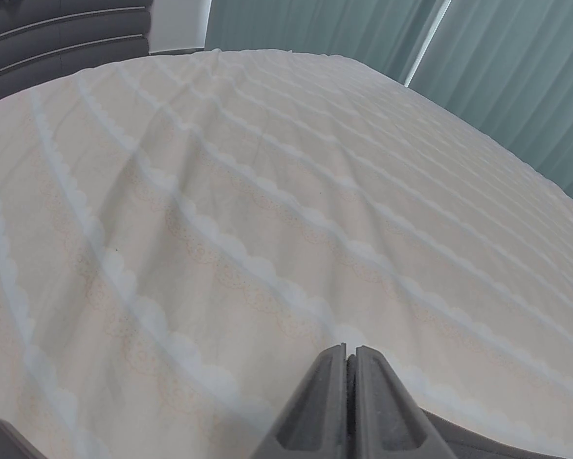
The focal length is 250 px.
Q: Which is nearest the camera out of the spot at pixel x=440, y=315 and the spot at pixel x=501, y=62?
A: The spot at pixel x=440, y=315 is nearer the lens.
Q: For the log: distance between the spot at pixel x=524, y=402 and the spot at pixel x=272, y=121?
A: I get 44.2 centimeters.
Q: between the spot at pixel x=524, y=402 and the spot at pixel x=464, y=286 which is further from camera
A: It's the spot at pixel x=464, y=286.
